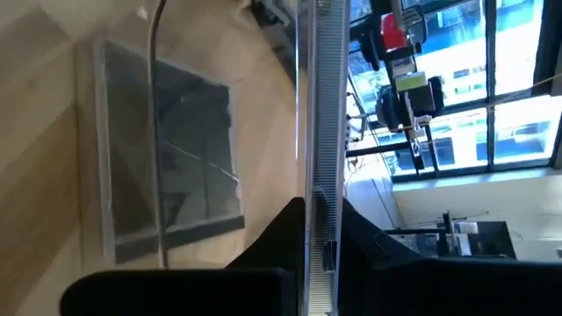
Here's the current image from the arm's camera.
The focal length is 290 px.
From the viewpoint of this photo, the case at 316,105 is 2.7 inches away.
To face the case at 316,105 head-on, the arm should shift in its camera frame up.
